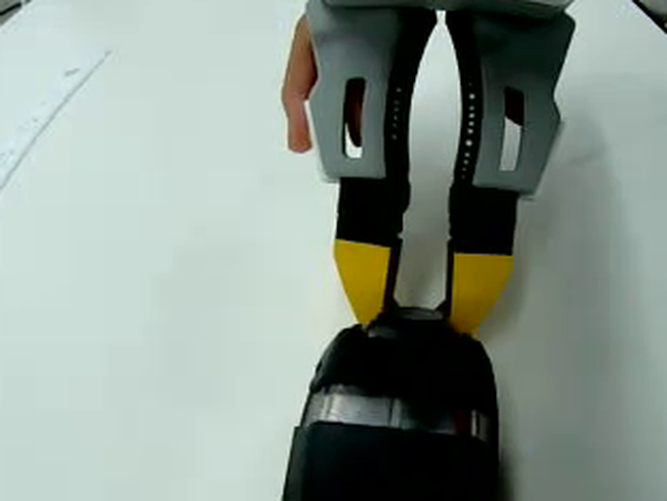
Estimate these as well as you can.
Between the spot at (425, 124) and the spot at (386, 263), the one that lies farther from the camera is the spot at (425, 124).
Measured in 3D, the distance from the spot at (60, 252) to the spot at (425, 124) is ten inches.
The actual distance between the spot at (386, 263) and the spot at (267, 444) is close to three inches.
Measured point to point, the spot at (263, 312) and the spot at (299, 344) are one inch apart.
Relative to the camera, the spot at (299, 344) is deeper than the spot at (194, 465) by one inch.
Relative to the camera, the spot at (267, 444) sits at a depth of seven inches.
